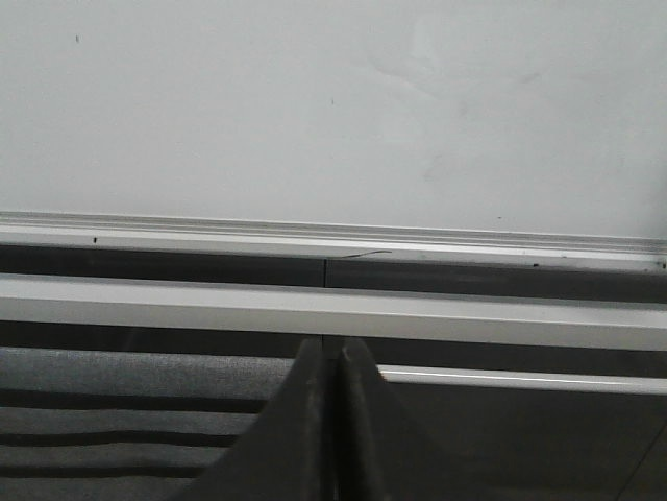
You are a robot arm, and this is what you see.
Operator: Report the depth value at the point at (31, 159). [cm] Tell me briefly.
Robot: 24.9 centimeters or so.
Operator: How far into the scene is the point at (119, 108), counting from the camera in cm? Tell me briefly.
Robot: 23.1 centimeters, roughly.
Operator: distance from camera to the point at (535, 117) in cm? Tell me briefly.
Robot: Approximately 21.9 centimeters.
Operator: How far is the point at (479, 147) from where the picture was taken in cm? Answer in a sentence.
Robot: The point at (479, 147) sits about 22.8 centimeters away.
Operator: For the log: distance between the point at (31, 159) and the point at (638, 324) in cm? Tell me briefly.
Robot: Around 32.4 centimeters, point to point.
